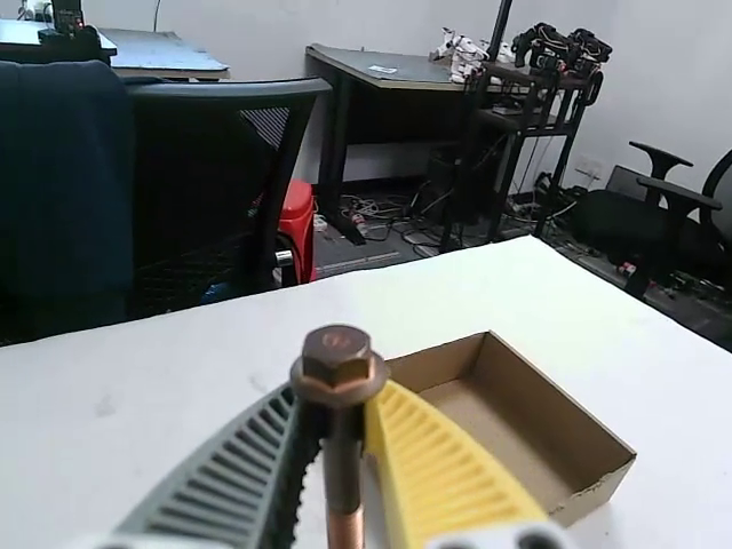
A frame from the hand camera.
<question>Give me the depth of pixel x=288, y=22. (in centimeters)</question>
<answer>About 223.7 centimeters from the camera.</answer>
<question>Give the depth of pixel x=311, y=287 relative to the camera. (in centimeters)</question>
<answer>Looks like 58.5 centimeters.</answer>
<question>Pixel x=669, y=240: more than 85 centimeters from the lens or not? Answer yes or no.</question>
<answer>Yes</answer>
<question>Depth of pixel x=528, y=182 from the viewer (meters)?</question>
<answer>Roughly 3.062 meters.</answer>
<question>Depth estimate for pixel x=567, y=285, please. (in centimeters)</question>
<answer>Estimated at 67.2 centimeters.</answer>
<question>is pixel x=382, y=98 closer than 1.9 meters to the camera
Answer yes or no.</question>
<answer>No</answer>
